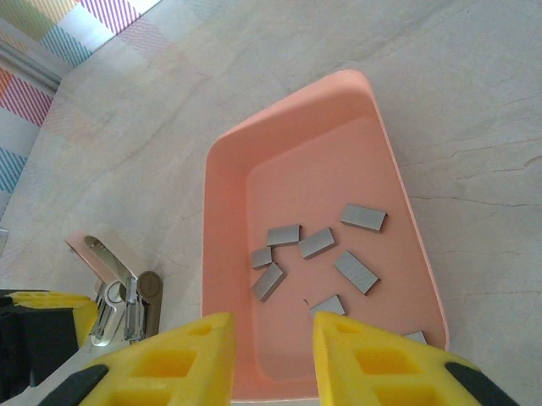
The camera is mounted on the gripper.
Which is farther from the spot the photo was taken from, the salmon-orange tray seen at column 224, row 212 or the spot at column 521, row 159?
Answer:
salmon-orange tray seen at column 224, row 212
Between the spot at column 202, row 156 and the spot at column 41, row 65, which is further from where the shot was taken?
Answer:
spot at column 41, row 65
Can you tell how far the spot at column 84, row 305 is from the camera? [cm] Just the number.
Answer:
28
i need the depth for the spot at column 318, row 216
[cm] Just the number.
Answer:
23
